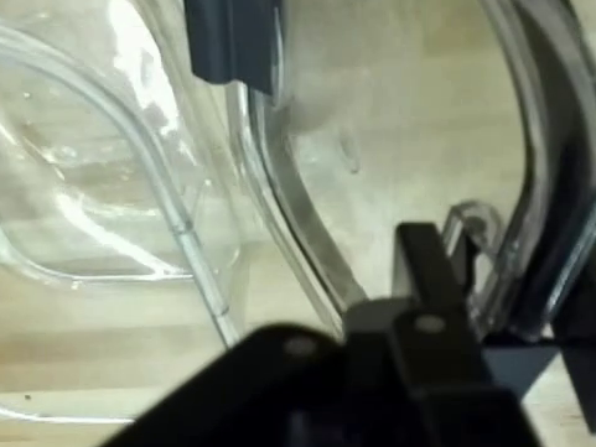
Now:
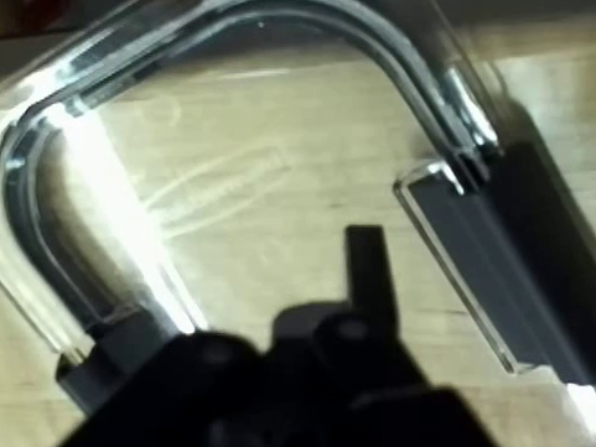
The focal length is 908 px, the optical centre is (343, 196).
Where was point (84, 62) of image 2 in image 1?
out of view
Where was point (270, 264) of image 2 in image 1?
out of view
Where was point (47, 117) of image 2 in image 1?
out of view
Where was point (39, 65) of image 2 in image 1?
out of view
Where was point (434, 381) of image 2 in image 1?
out of view
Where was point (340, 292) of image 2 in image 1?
out of view
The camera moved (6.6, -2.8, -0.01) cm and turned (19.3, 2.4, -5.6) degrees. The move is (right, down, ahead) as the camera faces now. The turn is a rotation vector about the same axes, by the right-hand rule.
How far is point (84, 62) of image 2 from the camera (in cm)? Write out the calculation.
Match in image 1: out of view, so can't triangulate
Depth ≈ 21.4 cm
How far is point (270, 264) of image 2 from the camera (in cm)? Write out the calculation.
Match in image 1: out of view, so can't triangulate
Depth ≈ 23.3 cm
